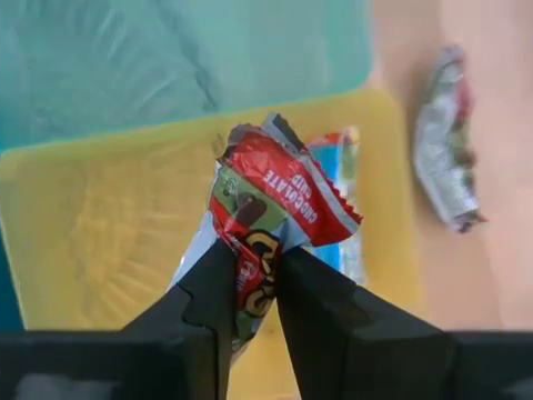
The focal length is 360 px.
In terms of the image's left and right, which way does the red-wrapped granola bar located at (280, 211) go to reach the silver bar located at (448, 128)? right
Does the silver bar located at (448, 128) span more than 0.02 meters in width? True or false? true
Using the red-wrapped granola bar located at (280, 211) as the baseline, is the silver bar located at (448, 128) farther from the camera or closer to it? farther
